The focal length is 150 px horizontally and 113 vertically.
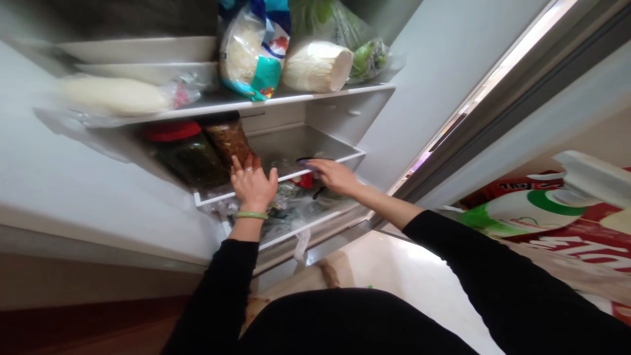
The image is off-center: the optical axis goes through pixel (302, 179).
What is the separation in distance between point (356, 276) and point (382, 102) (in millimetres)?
1543

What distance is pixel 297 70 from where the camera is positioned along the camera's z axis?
0.221 m

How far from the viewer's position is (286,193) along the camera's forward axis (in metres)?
0.501

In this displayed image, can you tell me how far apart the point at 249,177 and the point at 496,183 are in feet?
1.644

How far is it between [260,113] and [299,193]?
0.412 m

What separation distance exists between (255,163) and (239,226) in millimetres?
189

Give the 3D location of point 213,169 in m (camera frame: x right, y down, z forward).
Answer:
(-0.184, -0.026, 0.315)

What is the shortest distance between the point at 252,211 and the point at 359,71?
0.429 meters

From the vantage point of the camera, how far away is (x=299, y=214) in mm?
544

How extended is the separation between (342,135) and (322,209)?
35.0cm

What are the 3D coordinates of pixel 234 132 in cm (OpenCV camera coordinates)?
(-14.7, -13.5, 33.1)

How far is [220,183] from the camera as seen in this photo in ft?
1.155

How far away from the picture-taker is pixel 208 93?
27.3cm

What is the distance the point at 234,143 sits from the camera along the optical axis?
0.351 m

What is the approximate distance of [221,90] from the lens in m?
0.271

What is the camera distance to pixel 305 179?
0.551m

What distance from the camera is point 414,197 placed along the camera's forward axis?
0.434 m

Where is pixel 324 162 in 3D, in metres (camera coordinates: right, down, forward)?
(0.058, -0.059, 0.409)
